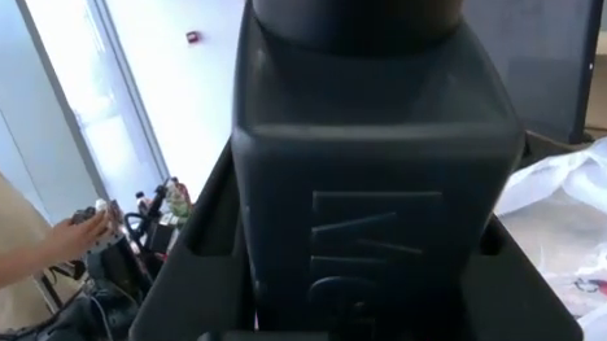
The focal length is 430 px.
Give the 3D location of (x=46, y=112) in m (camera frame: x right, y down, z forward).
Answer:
(-1.846, -0.419, 2.994)

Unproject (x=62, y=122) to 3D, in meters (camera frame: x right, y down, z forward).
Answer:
(-1.747, -0.349, 3.041)

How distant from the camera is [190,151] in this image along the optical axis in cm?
368.0

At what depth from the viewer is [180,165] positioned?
12.143 ft

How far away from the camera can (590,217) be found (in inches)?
20.58

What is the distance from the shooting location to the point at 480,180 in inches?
2.23

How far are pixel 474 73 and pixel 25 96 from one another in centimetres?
352.9

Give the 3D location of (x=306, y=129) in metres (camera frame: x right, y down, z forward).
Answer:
(0.000, -0.005, 0.053)

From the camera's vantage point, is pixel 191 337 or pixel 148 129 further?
pixel 148 129

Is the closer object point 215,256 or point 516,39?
point 215,256

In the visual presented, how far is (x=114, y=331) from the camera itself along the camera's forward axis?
0.544m

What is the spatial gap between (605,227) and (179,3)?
346.1 centimetres

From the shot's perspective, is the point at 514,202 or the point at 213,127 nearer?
the point at 514,202

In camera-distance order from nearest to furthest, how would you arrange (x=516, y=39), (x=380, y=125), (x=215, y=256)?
(x=380, y=125), (x=215, y=256), (x=516, y=39)

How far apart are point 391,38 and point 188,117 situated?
3.710 meters

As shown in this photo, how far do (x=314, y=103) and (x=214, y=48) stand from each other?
3.654m

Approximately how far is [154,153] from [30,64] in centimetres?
113.8

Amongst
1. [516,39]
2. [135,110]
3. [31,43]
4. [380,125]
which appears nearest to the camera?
[380,125]

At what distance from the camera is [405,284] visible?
73mm

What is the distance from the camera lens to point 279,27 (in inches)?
2.38

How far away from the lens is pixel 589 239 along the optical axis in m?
0.508

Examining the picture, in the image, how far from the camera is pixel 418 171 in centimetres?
5.5

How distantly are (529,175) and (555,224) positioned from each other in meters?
0.072
